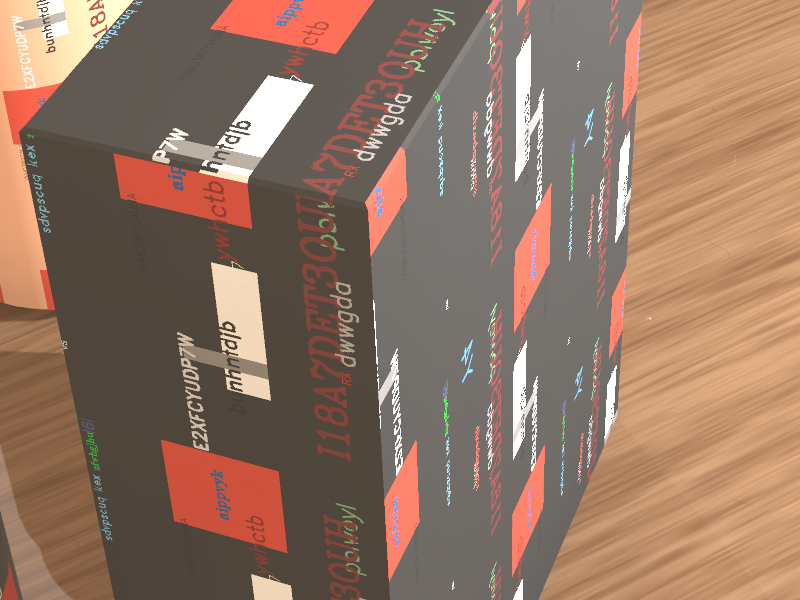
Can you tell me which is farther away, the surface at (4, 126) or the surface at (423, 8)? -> the surface at (4, 126)
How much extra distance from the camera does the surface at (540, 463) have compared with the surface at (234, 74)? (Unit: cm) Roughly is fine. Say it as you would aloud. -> fourteen centimetres
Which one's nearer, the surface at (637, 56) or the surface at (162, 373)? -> the surface at (162, 373)
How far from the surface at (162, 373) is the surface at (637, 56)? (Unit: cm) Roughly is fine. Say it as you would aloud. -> seventeen centimetres
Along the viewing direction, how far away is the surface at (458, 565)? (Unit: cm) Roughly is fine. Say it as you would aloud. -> forty-one centimetres
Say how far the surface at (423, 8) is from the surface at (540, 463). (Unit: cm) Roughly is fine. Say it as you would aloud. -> sixteen centimetres
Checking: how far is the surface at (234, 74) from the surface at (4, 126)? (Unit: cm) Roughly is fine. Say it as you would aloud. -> twenty-three centimetres
